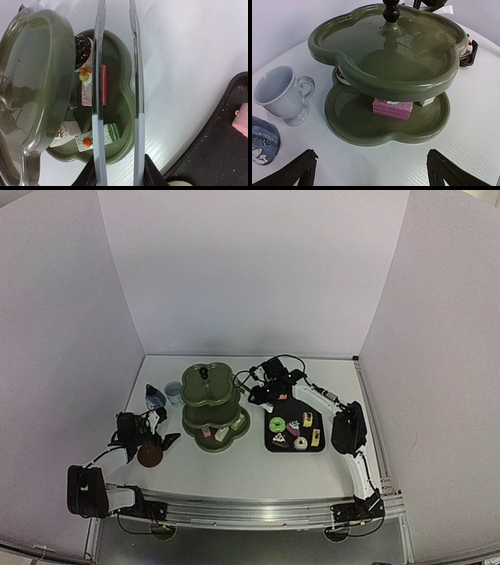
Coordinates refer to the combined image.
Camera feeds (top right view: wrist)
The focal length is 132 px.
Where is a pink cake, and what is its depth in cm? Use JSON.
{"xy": [392, 108], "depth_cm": 21.6}
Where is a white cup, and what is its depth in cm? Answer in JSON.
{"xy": [283, 95], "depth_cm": 16.0}
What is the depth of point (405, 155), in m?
0.194
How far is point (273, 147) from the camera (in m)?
0.179
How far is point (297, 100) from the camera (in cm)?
20.0
